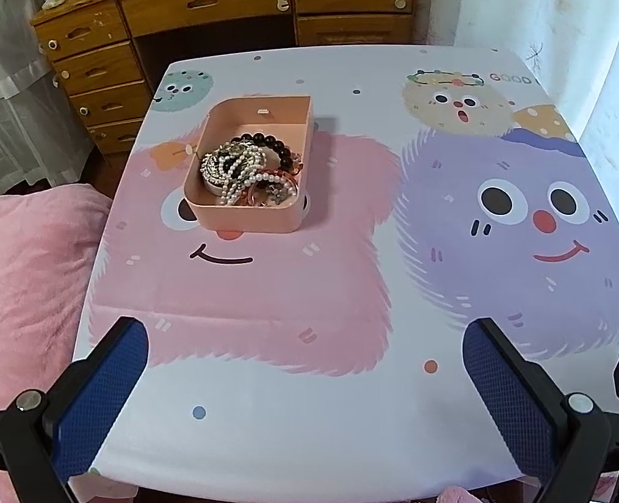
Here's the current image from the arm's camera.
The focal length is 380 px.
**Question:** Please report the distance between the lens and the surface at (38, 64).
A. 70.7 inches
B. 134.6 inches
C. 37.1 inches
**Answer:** C

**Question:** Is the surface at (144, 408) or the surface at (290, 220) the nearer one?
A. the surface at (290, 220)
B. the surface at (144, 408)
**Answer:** B

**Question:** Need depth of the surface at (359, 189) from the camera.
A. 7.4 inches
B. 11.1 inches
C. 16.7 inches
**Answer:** C

